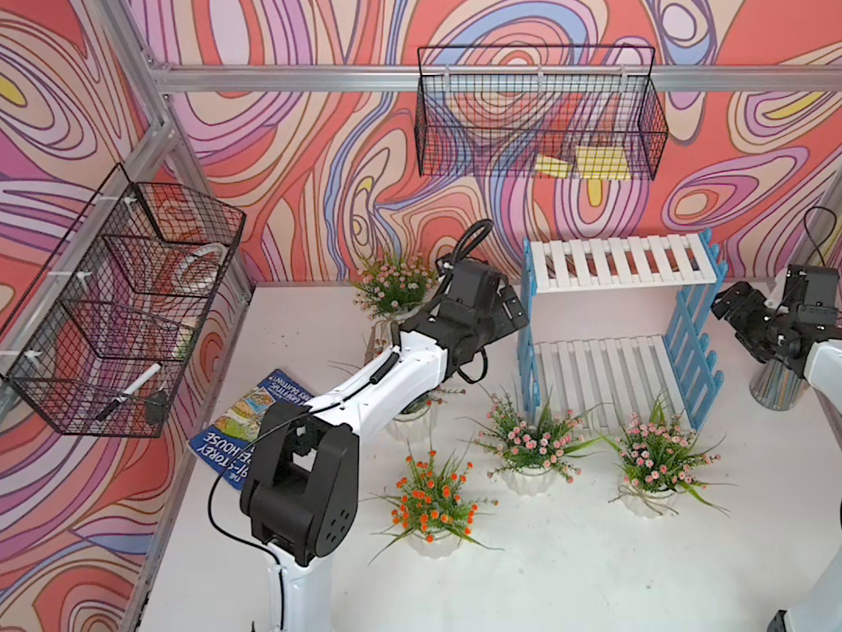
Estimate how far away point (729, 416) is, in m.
1.021
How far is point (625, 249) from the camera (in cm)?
89.5
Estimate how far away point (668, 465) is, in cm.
79.3
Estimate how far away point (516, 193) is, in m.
1.110
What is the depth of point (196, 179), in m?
1.032
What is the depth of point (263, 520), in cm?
53.1
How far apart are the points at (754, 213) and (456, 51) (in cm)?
66.0
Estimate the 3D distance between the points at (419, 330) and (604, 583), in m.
0.478
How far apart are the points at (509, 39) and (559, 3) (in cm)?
9.0
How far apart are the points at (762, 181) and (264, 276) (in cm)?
104.5
